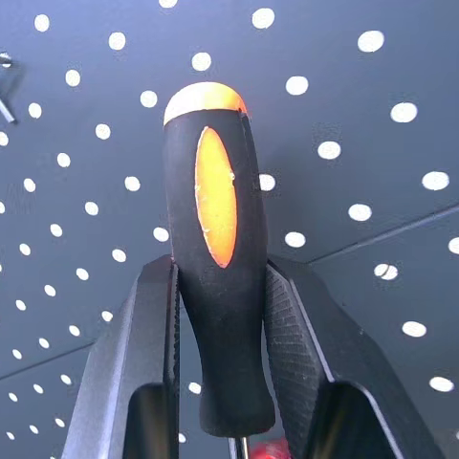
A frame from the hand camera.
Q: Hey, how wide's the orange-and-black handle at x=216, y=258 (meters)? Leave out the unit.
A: 0.020
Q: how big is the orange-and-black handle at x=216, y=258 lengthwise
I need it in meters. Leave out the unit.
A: 0.084
